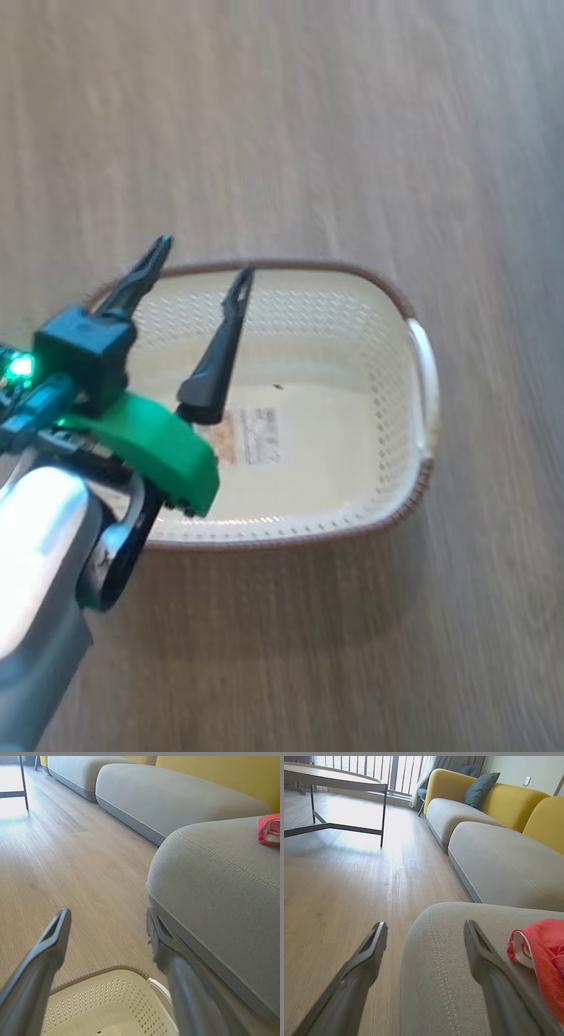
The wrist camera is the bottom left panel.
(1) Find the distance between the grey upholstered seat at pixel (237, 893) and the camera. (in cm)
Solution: about 45.3 cm
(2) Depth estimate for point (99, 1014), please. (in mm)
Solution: about 450 mm
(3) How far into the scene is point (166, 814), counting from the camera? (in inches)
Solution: about 41.0 in
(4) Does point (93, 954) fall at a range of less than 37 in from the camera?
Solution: yes
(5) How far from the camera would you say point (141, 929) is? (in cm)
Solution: about 70.2 cm
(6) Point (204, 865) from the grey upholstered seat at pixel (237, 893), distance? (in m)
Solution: about 0.101 m
